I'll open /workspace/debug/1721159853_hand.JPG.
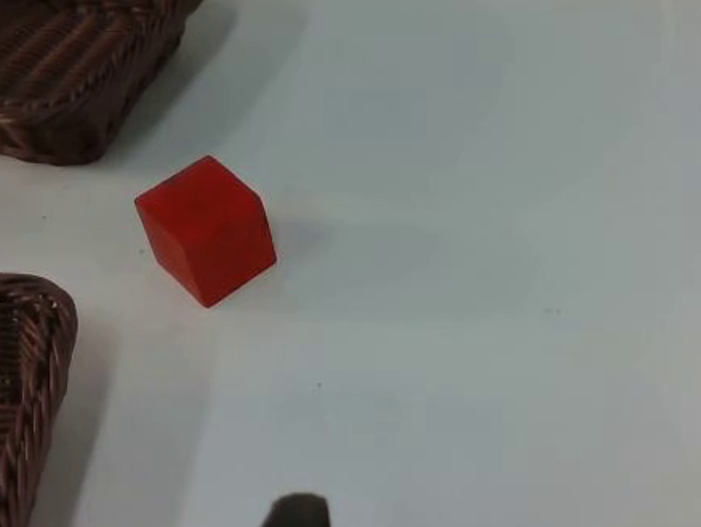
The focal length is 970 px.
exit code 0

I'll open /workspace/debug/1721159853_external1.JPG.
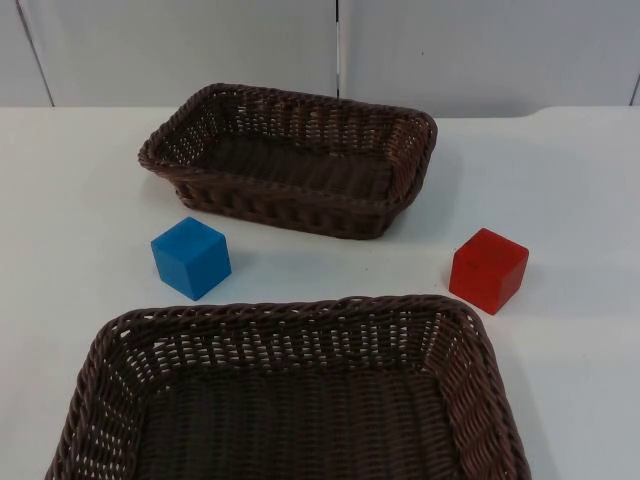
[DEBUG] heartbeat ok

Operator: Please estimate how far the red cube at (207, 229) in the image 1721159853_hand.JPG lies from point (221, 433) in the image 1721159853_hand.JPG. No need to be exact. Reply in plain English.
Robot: I get 10 cm.
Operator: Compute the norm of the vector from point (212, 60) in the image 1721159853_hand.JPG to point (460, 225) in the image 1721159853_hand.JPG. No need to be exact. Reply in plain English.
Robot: That's roughly 23 cm.
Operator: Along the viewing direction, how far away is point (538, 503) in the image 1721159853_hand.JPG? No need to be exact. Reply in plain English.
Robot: I'd estimate 42 cm.
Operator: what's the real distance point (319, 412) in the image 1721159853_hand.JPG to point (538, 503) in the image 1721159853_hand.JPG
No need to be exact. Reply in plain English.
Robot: Around 11 cm.
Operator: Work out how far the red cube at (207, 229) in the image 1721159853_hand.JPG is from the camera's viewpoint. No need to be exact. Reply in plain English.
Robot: 49 cm, roughly.
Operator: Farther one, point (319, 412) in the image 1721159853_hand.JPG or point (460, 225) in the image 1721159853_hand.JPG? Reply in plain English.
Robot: The farther one is point (460, 225) in the image 1721159853_hand.JPG.
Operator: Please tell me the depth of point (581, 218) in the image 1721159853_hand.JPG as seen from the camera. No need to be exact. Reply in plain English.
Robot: Roughly 53 cm.
